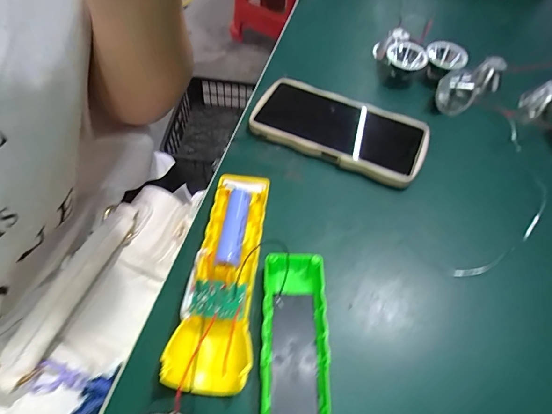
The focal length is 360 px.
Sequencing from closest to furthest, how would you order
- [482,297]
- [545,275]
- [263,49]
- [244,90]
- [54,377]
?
[54,377] → [545,275] → [482,297] → [244,90] → [263,49]

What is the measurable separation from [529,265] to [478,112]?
0.584 ft

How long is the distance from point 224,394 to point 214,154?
117.4cm

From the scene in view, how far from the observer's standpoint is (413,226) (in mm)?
568

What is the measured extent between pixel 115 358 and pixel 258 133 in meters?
0.23

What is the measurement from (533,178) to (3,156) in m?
0.42

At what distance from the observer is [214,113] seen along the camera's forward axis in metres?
1.44

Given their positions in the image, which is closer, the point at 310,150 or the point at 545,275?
the point at 310,150

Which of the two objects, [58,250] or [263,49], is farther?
[263,49]

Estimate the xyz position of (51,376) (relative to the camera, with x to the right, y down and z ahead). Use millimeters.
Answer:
(-139, 105, 223)

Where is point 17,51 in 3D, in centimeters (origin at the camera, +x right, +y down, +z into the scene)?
(-12.7, -7.6, 17.7)

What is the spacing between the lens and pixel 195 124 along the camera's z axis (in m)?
1.39

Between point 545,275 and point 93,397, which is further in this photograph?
point 545,275

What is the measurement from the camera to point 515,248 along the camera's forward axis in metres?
0.41

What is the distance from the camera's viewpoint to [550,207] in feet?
1.16

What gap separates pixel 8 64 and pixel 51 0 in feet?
0.14

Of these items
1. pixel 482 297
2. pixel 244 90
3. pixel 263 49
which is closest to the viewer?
pixel 482 297

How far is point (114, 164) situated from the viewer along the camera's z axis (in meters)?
0.31

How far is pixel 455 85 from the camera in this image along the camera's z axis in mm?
388

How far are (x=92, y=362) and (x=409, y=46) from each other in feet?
1.40

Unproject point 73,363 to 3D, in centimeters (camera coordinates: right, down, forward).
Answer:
(-12.8, 9.9, 22.8)

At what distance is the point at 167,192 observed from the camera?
0.957 feet

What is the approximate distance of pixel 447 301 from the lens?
53.8cm
